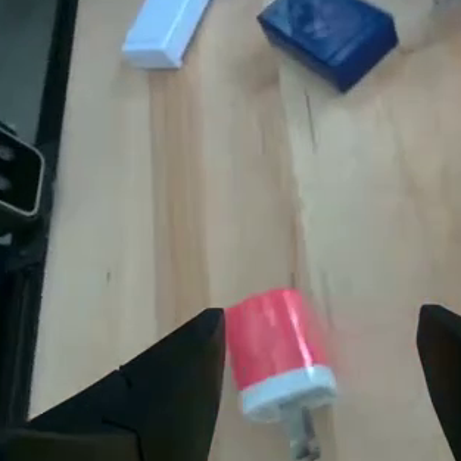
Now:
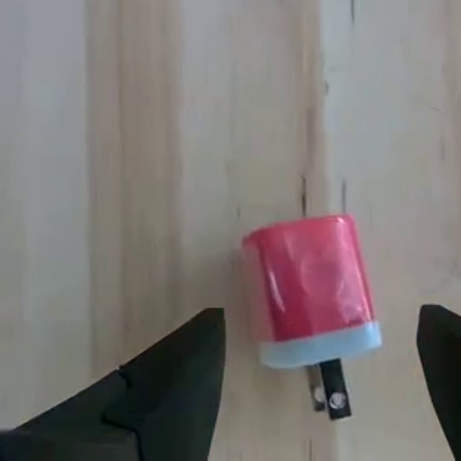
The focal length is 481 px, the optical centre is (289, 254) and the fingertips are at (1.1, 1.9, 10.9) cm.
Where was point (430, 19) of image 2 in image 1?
[376, 125]
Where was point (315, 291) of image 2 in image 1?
[269, 341]
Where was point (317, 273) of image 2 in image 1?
[275, 326]
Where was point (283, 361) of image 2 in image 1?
[253, 403]
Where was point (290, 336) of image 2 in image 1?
[254, 380]
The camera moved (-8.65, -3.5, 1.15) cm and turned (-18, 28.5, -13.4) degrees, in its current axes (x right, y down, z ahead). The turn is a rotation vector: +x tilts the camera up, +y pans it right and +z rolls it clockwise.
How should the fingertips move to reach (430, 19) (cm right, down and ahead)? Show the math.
Match in image 1: (376, 125)
Lens distortion: small
Corrected for the turn = (376, 125) rotated by (18, -28.5, 13.4) degrees = (179, -66)
Disparity in x = 179 - 430 = -251 px
Pixels from centre = 179 - 289 = -110 px
Depth = (focal length * move right - pixels from centre * move ahead) / disparity = (481 * (-8.65) - (-110) * 1.15) / (-251) = (-4160.65 - (-126.5)) / (-251) = -4034.15 / (-251) = 16.1 cm
Right of the camera = (x - centre x) * depth / focal length = (430 - 289) * 16.1 / 481 = 4.7 cm
Down from the camera = (y - centre y) * depth / focal length = (19 - 254) * 16.1 / 481 = -7.9 cm
Offset = (right, down, depth) - fingertips = (4.7, -7.9, 16.1) - (1.1, 1.9, 10.9) = (3.6, -9.8, 5.2) cm
Would the fingertips close on that exact spot? no
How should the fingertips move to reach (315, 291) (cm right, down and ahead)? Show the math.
Match in image 1: (269, 341)
Lens distortion: small
Corrected for the turn = (269, 341) rotated by (18, -28.5, 13.4) degrees = (-3, 148)
Disparity in x = -3 - 315 = -318 px
Pixels from centre = -3 - 289 = -292 px
Depth = (focal length * move right - pixels from centre * move ahead) / disparity = (481 * (-8.65) - (-292) * 1.15) / (-318) = (-4160.65 - (-335.8)) / (-318) = -3824.85 / (-318) = 12.0 cm
Right of the camera = (x - centre x) * depth / focal length = (315 - 289) * 12.0 / 481 = 0.6 cm
Down from the camera = (y - centre y) * depth / focal length = (291 - 254) * 12.0 / 481 = 0.9 cm
Offset = (right, down, depth) - fingertips = (0.6, 0.9, 12.0) - (1.1, 1.9, 10.9) = (-0.5, -1.0, 1.1) cm
Would the fingertips close on that exact spot? maybe
